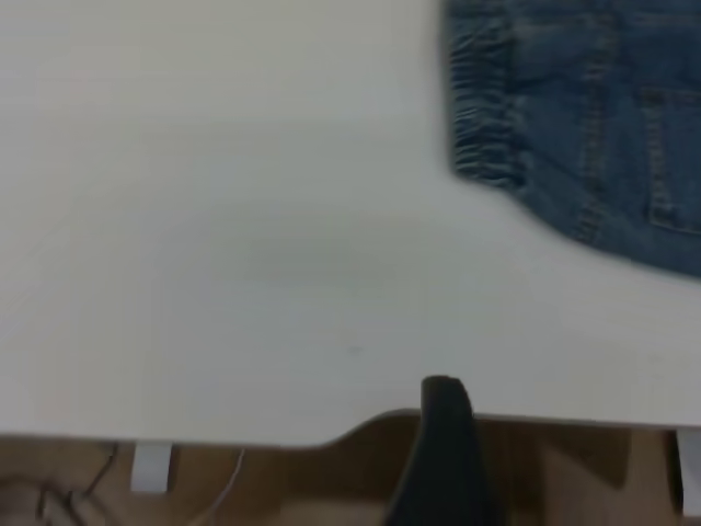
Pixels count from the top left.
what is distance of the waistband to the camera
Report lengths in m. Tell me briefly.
Measured from the camera, the waistband is 0.456 m away.

